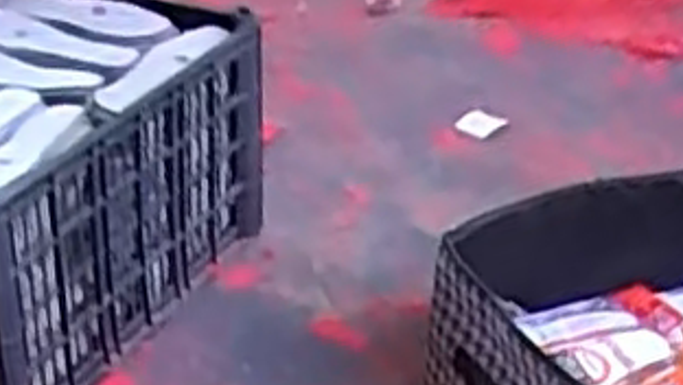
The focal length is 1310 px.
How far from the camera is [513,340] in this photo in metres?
1.145

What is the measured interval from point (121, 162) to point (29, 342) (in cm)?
22.0

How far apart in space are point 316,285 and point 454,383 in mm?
341

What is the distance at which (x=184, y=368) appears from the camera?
1.421 meters

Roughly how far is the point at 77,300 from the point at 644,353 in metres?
0.578

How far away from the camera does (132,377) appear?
141.9cm

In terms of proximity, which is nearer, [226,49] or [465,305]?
[465,305]

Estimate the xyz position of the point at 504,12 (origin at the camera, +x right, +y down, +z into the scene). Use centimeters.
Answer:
(29.6, -32.8, 242.8)

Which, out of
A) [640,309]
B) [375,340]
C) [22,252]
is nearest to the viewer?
[22,252]

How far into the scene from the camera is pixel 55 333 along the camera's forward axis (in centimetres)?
132.3

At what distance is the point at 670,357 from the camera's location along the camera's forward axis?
1.299 m

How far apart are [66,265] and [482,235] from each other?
41.9 cm

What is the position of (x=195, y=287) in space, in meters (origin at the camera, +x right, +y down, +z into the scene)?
(-0.174, 0.114, 1.561)

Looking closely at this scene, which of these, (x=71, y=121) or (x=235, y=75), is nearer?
(x=71, y=121)

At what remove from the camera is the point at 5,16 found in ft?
5.274

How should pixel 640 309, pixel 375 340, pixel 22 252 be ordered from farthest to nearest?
pixel 375 340 > pixel 640 309 > pixel 22 252

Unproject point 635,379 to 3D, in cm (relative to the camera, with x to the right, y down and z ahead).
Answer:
(28.2, 18.0, 126.7)

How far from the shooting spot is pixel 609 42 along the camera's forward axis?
7.121 ft

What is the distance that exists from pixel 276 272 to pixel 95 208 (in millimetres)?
300

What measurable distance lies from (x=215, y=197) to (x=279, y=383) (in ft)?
0.777

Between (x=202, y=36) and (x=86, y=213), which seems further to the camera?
(x=202, y=36)

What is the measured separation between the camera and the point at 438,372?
130.2cm

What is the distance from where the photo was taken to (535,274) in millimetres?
1364
